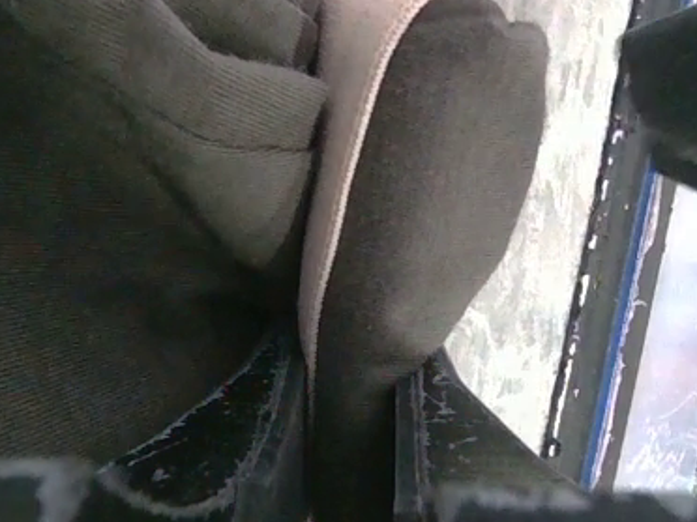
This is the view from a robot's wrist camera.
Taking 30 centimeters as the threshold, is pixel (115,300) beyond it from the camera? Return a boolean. False
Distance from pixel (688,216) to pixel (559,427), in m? Roughly 0.182 meters.
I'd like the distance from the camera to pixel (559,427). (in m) Roughly 0.331 meters.
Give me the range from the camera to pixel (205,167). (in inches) Roughly 3.7 inches.
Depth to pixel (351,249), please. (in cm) Roughly 10.3 centimeters.
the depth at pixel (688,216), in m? Roughly 0.445 meters.
